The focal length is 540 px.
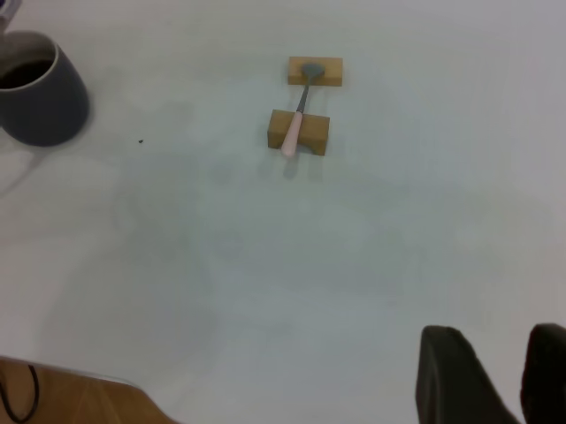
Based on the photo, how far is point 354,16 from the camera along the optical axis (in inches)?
25.65

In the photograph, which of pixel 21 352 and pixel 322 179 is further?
pixel 322 179

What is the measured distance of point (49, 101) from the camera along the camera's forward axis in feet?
1.611

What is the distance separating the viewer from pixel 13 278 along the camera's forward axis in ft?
1.579

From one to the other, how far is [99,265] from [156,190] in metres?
0.091

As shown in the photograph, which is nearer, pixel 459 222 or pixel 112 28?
pixel 459 222

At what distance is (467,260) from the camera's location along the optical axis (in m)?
0.495

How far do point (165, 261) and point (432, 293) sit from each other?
240 mm

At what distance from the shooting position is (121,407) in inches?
43.30

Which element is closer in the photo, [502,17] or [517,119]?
[517,119]

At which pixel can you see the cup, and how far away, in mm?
(40,97), 483 mm

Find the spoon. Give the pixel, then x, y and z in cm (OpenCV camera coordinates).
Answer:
(296, 128), at (1.8, -8.7, 53.1)

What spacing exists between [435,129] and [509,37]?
6.82 inches

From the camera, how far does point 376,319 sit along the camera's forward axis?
466 millimetres

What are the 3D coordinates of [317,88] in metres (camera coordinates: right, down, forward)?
(0.044, -0.141, 0.594)

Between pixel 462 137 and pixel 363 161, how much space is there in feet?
0.356

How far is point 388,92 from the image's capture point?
1.947 ft

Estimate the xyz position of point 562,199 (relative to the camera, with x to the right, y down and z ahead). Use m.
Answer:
(0.276, -0.017, 0.528)

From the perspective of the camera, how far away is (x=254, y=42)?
24.70 inches
